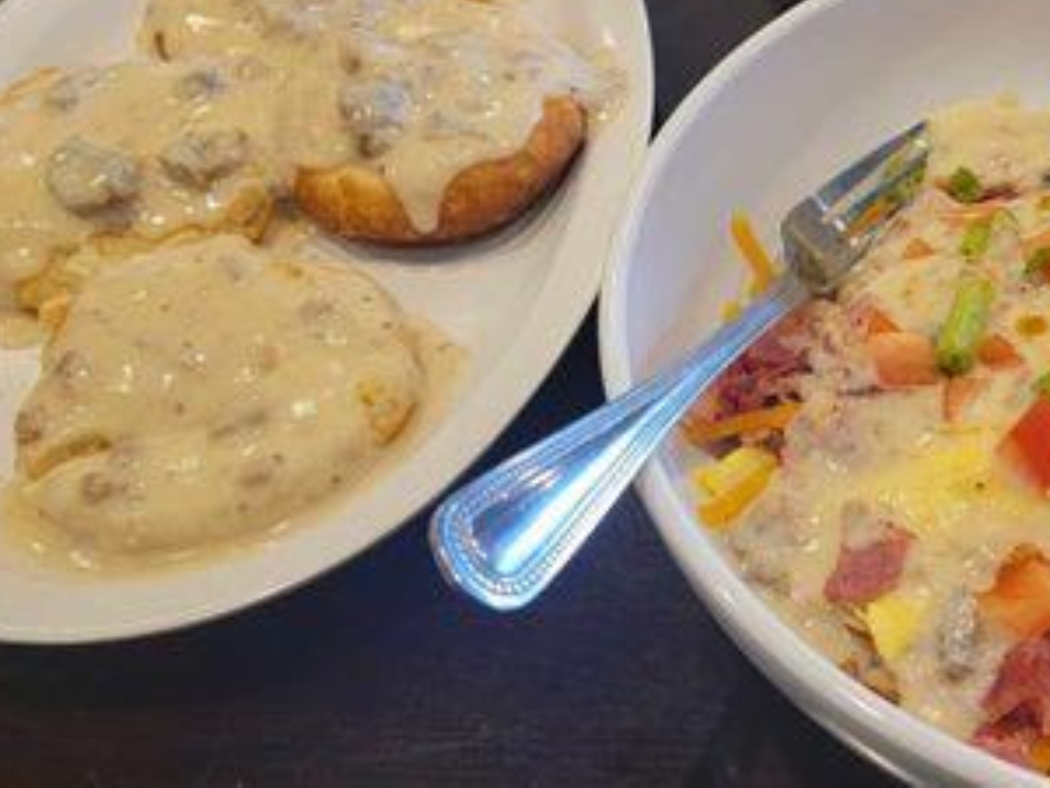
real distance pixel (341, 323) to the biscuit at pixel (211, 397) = 4 centimeters
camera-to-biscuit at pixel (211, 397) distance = 46 centimeters
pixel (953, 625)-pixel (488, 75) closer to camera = Pixel (953, 625)
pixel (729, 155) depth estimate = 45 centimeters
